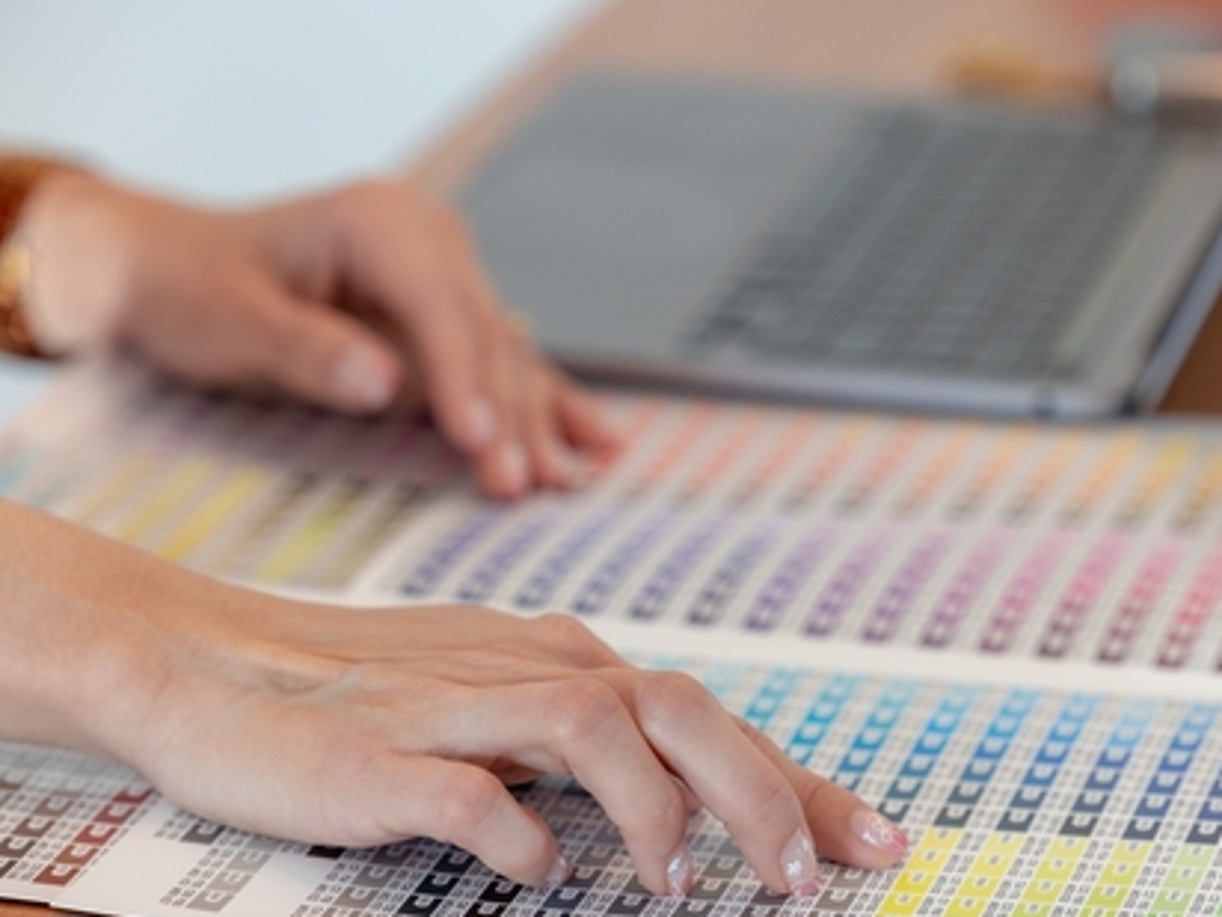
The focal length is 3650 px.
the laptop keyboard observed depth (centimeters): 138
